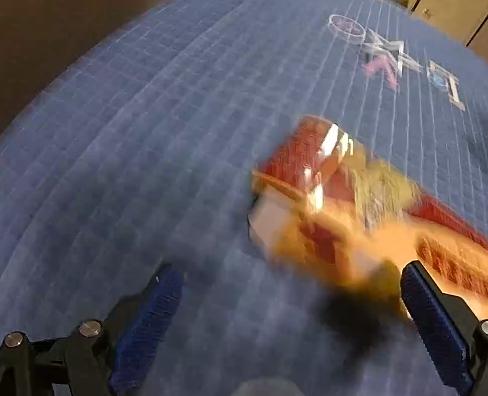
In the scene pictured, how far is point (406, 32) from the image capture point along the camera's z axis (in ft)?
0.976

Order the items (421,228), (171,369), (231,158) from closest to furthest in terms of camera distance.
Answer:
(171,369), (421,228), (231,158)

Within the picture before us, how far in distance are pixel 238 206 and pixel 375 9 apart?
0.345 m

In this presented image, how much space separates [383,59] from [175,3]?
0.201m

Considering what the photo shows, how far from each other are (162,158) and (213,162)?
27mm

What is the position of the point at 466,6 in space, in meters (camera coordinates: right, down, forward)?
(0.834, -0.744, 0.768)

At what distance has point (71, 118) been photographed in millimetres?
153

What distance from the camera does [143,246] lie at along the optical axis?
0.421ft

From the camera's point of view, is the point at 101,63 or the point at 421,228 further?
the point at 101,63

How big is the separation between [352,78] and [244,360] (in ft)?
0.686

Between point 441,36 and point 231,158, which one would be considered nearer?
point 231,158

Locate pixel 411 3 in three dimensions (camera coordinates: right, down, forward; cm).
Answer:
(118.5, -144.8, 165.8)

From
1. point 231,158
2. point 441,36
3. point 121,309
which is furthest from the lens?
point 441,36

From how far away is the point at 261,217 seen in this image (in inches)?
5.36

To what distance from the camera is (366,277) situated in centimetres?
12.1

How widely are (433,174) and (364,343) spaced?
12.8 centimetres

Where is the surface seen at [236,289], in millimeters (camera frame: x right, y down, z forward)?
(-4, 39, 126)

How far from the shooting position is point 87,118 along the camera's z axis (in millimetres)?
155

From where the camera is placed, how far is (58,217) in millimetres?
126

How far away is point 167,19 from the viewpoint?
21.4 centimetres

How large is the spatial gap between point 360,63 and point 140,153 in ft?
0.643

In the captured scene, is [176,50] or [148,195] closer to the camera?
[148,195]

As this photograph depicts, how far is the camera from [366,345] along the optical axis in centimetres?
12.0
